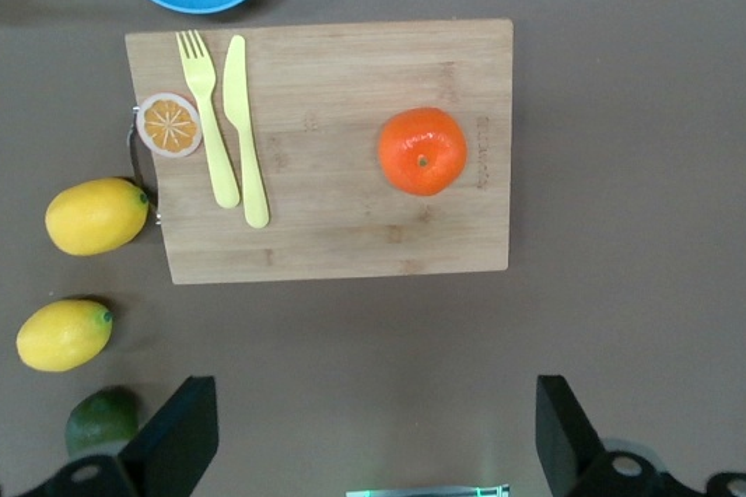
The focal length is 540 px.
the orange measured width ... 0.071 m
distance camera to the orange ... 0.435 m
